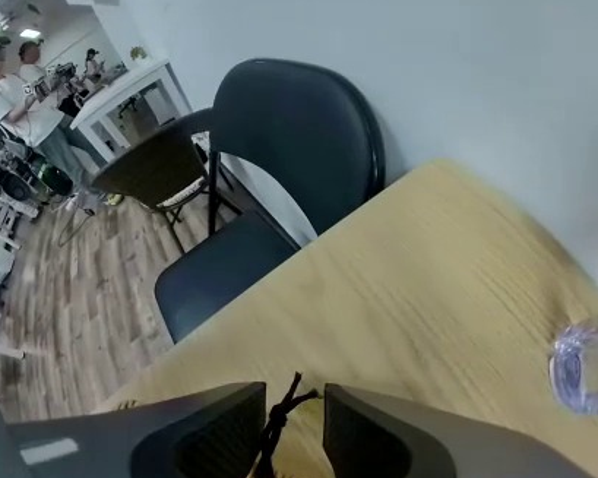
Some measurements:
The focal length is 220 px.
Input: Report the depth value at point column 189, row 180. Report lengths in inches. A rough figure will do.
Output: Approximately 29 inches.
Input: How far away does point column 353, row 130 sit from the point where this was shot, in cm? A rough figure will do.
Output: 21 centimetres, roughly.
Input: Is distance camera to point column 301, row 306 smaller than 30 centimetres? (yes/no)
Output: Yes.
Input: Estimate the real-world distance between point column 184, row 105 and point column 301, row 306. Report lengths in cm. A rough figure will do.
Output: Around 140 centimetres, point to point.
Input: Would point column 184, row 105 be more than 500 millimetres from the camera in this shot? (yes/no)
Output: Yes.
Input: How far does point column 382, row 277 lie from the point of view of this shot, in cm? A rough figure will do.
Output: It's about 14 centimetres away.
